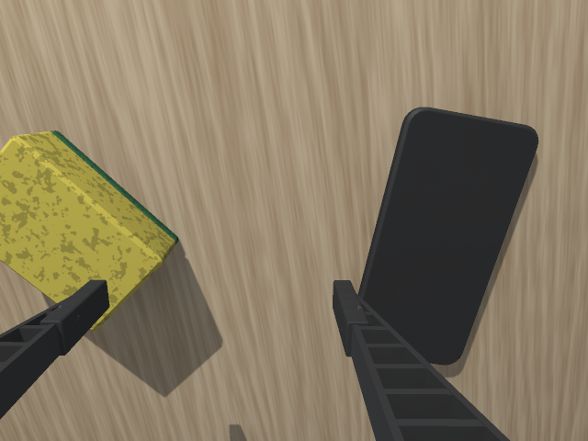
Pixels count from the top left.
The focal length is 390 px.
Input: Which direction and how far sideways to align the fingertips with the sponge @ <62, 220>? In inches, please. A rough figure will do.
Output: Left: 3 inches.
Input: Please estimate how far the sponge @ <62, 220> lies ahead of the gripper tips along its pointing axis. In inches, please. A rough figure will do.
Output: 1 inch.
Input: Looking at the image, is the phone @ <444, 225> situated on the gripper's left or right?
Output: Right.
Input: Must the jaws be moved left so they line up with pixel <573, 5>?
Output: No.
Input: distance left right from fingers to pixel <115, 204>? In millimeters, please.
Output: Left: 60 millimeters.
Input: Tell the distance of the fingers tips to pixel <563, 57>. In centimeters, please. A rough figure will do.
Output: 21 centimeters.
